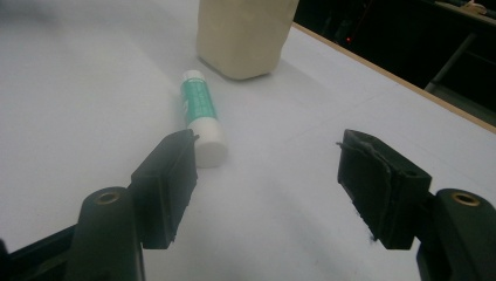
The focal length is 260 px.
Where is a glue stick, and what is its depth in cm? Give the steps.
Pixel: (211, 145)
Endpoints: (186, 122), (216, 115)
Span in pixels = √((216 - 186)² + (122 - 115)²) = 31 px
Physical span ≈ 2.1 cm
Distance = focal length × physical span / span in pixels = 260 × 2.1 / 31 = 17.6 cm
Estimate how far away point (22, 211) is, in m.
0.13
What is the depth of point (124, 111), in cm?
20.2
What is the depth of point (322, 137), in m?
0.24
